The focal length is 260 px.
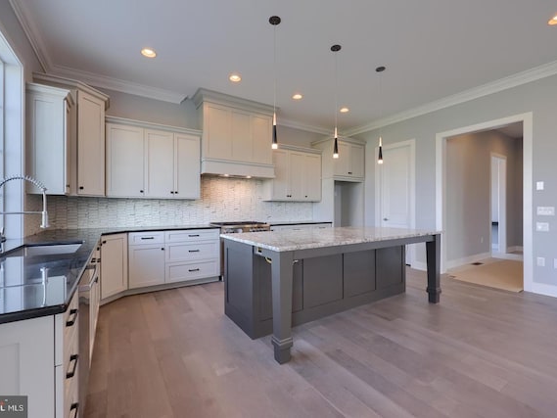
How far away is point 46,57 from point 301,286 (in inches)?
151

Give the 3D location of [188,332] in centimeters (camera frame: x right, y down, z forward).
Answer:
(-83, 114, 238)

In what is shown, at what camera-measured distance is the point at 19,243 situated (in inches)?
80.7

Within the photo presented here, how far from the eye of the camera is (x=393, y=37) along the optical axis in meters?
2.76

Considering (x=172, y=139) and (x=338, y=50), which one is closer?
(x=338, y=50)

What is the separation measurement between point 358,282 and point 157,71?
3.68 metres

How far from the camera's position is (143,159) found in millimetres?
3583

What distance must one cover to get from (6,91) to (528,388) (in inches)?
181

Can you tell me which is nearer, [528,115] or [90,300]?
[90,300]

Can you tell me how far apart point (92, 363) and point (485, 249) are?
22.8 feet

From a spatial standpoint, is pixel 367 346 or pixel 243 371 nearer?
pixel 243 371

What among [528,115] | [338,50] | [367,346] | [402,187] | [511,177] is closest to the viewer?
[367,346]

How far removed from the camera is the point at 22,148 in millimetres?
2296

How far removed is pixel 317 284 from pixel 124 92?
12.4 feet

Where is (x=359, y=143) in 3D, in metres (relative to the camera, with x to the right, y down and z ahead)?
(1.73, -1.40, 5.60)

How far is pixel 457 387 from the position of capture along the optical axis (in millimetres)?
1686

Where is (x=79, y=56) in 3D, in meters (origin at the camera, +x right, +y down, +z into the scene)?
(-2.34, -1.79, 3.00)

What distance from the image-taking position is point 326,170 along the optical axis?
5425 millimetres

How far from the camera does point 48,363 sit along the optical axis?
2.72 ft

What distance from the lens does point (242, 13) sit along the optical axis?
238 centimetres

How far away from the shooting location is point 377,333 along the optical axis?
2.40 m

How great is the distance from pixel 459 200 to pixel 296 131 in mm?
3450

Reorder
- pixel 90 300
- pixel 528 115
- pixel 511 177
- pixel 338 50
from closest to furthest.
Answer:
1. pixel 90 300
2. pixel 338 50
3. pixel 528 115
4. pixel 511 177
